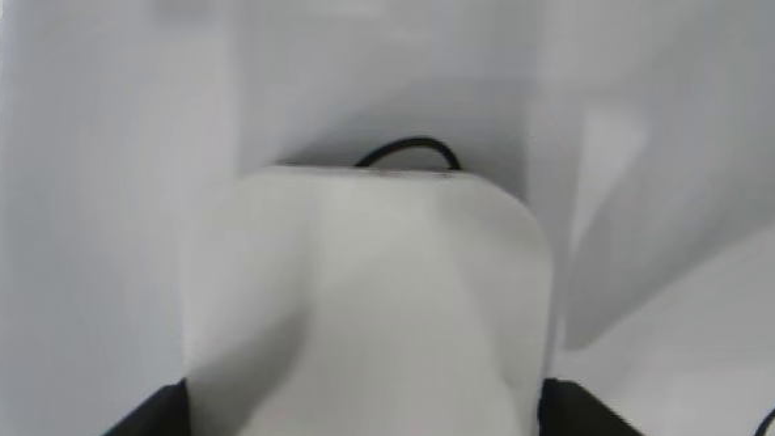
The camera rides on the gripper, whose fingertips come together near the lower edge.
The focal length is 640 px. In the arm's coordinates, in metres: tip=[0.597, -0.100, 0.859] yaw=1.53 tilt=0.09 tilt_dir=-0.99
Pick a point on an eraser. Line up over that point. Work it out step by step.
Eraser: at (369, 392)
Spot straight below the gripper: (366, 425)
Offset right in the picture ≈ 0.002 m
Offset up in the picture ≈ 0.012 m
Picture right, in the arm's axes = (cos(yaw), sin(yaw)) = (cos(1.53), sin(1.53)) = (0.041, 0.999)
Picture up, in the arm's axes = (-sin(yaw), cos(yaw)) = (-0.999, 0.041)
Move = offset right × picture right + offset up × picture up = 0.002 × (0.041, 0.999) + 0.012 × (-0.999, 0.041) = (-0.012, 0.002) m
Target = tip + move = (0.597, -0.100) + (-0.012, 0.002) = (0.585, -0.098) m
Distance to move = √((-0.012)² + 0.002²) = 0.012 m
Lined up before the move (within 0.02 m)? 0.012 < 0.02, so yes
